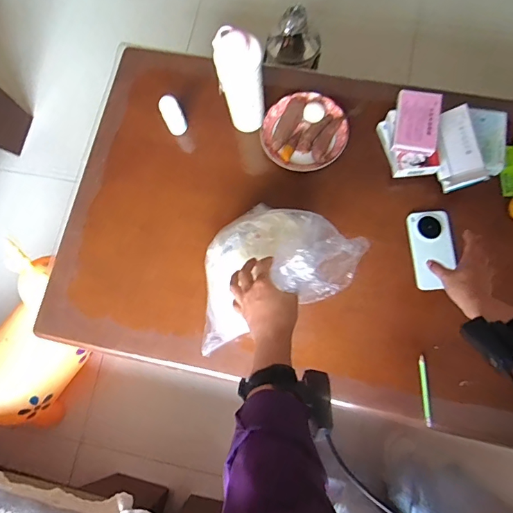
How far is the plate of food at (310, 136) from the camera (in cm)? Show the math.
Edges: (259, 132), (349, 132)
Actual span across the line of sight ≈ 17.6 cm
Span in the image = 349 − 259 = 90 px
Focal length ≈ 420 px
Distance = focal length × actual span ÷ span in the image = 420 × 17.6 ÷ 90 = 82.1 cm
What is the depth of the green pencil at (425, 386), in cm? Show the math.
Edges: (421, 354), (428, 427)
Actual span across the line of sight ≈ 12.2 cm
Span in the image = √((428 − 421)² + (427 − 354)²) = 73 px
Distance = focal length × actual span ÷ span in the image = 420 × 12.2 ÷ 73 = 70.2 cm
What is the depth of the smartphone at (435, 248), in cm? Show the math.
Edges: (426, 211), (439, 290)
Actual span across the line of sight ≈ 14.0 cm
Span in the image = √((439 − 426)² + (290 − 211)²) = 80 px
Distance = focal length × actual span ÷ span in the image = 420 × 14.0 ÷ 80 = 73.5 cm
